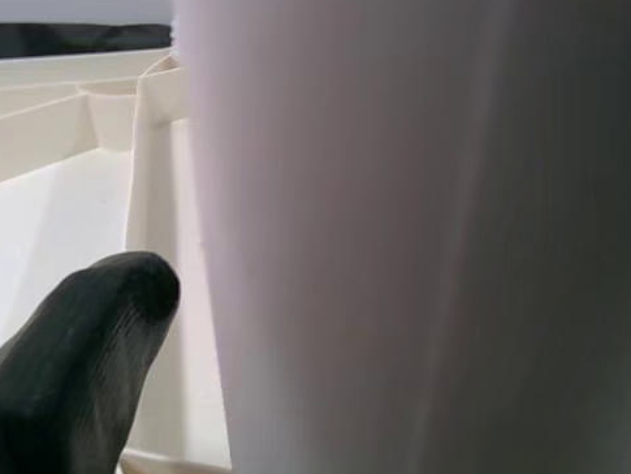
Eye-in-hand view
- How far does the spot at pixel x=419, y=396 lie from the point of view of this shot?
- 6.3 cm.
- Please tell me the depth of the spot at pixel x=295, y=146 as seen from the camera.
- 6.0 cm.
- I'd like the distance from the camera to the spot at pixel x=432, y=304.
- 5.8 cm.
